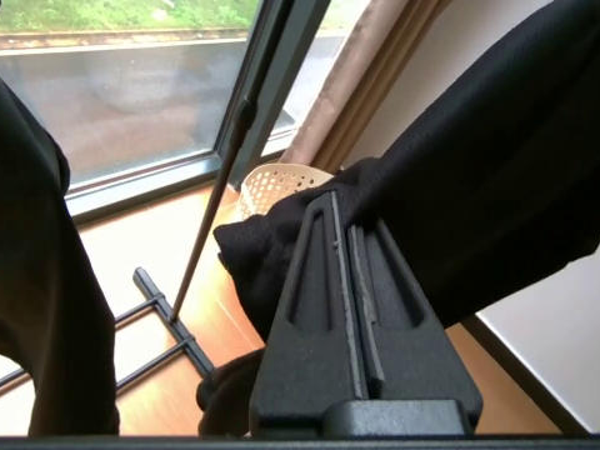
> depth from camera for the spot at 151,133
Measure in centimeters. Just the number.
137.1
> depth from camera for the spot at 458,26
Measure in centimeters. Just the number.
144.5
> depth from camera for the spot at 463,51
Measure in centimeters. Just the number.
145.6
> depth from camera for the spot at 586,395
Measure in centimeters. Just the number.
138.1
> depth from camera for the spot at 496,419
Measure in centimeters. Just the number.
140.4
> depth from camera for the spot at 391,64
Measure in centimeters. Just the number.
131.6
